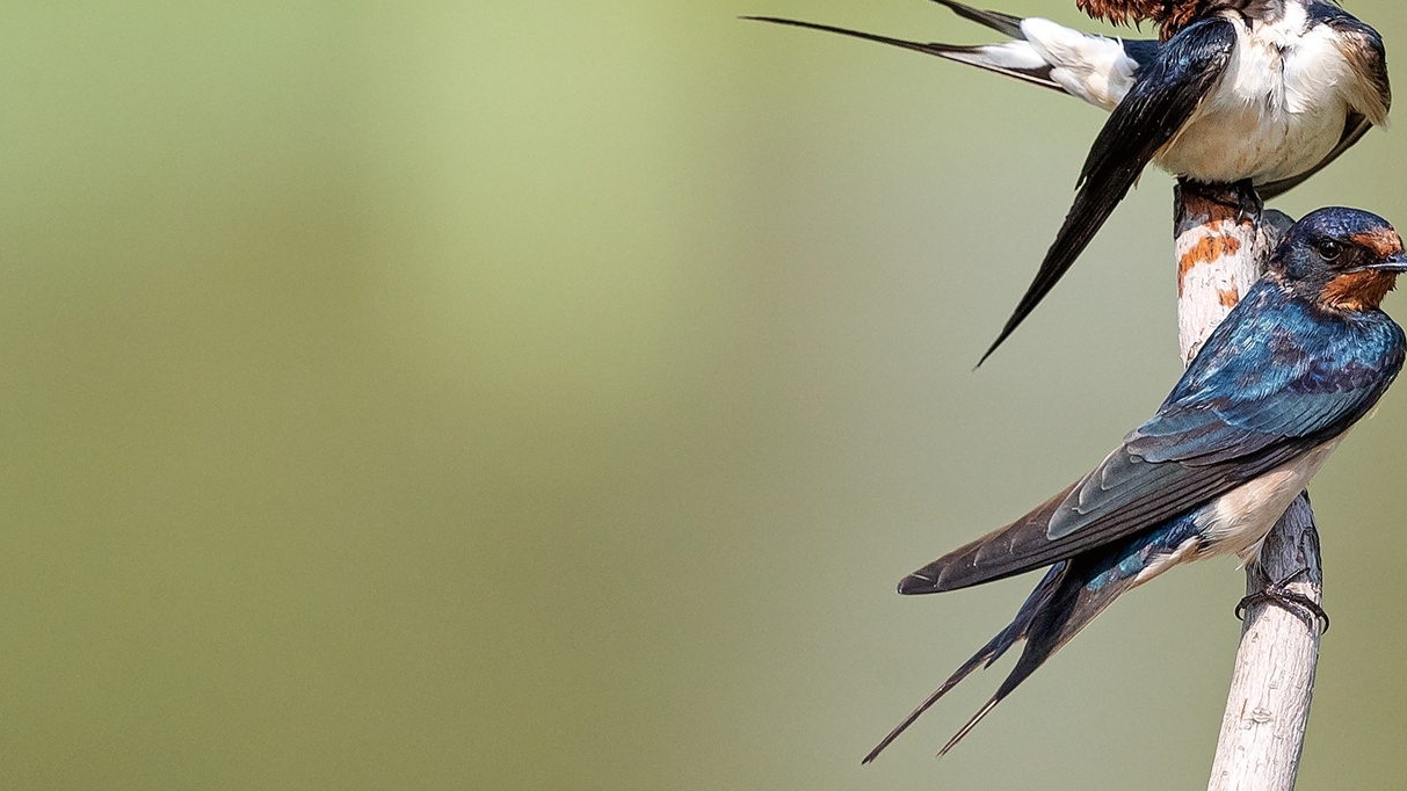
| the barn swallow at pixel (1191, 81) distance from lens (cm) | 51 |
